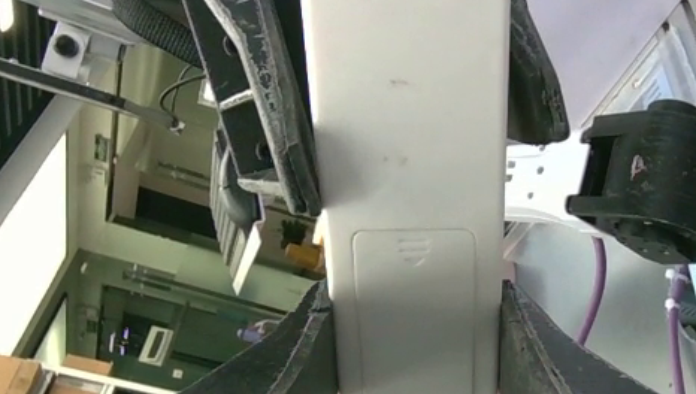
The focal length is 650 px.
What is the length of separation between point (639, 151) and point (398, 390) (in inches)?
10.98

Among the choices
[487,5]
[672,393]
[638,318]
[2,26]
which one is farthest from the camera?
[2,26]

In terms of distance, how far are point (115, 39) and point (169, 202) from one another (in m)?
3.939

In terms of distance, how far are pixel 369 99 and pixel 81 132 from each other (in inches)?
184.31

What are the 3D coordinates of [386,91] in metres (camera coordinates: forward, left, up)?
(0.120, -0.007, 0.019)

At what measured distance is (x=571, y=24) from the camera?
2.154 feet

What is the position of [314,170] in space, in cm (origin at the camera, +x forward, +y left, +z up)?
(12.4, 0.6, 0.5)

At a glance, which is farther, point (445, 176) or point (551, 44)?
point (551, 44)

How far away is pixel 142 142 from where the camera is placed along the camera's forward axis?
4473mm

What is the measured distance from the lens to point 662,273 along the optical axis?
51.1 cm

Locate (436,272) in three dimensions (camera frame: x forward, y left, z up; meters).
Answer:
(0.130, -0.018, -0.015)

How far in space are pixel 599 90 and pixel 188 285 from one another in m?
4.237

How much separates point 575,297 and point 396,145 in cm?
57.7

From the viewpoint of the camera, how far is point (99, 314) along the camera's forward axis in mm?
4614

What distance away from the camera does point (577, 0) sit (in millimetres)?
638

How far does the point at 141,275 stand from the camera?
15.131 feet

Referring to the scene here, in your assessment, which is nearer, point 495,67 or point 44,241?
point 495,67

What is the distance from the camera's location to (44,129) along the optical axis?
4.349 meters

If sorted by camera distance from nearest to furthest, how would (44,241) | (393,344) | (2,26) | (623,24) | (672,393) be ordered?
(393,344) < (672,393) < (623,24) < (2,26) < (44,241)

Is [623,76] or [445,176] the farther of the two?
[623,76]

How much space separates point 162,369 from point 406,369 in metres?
4.862

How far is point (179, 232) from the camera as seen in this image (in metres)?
4.586

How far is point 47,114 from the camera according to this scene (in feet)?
14.310
